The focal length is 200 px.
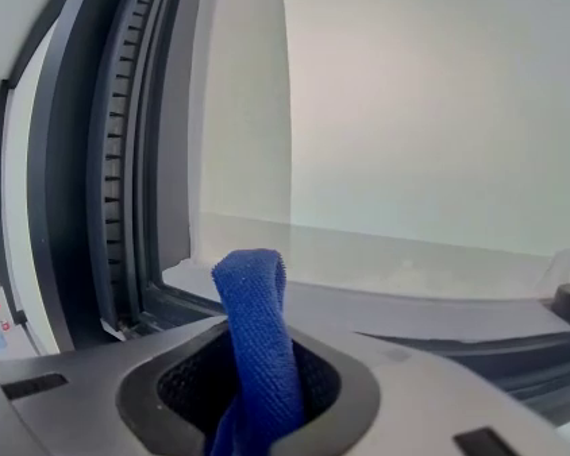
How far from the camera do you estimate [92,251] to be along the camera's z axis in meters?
0.108

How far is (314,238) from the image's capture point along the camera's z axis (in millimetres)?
157

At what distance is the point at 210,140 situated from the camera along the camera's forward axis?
16.4 centimetres

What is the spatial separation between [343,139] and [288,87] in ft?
0.202

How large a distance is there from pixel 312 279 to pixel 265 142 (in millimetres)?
116

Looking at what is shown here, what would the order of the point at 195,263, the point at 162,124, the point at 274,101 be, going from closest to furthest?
the point at 162,124 → the point at 274,101 → the point at 195,263

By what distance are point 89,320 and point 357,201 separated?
22.8 centimetres

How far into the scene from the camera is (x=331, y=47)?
0.426 feet

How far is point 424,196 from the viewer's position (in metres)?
0.135

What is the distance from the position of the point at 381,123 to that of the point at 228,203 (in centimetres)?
13.5

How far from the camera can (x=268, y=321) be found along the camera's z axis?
0.067m

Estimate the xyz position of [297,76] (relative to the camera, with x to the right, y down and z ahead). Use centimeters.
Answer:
(1.4, -12.0, 14.0)

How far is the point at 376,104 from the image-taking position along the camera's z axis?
132 mm

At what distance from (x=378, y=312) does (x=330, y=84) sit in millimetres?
165

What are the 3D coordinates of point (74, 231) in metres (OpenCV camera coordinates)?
(-0.147, 0.004, 0.100)

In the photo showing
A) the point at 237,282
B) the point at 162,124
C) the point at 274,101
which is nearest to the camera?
the point at 237,282

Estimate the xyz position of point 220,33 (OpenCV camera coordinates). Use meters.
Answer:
(-0.055, -0.191, 0.144)

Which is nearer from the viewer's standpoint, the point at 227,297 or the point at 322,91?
the point at 227,297

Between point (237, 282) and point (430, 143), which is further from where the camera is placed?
point (430, 143)

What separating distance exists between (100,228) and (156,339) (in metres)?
0.088

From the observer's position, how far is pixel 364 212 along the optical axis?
0.480 ft

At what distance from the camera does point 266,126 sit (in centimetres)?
15.2
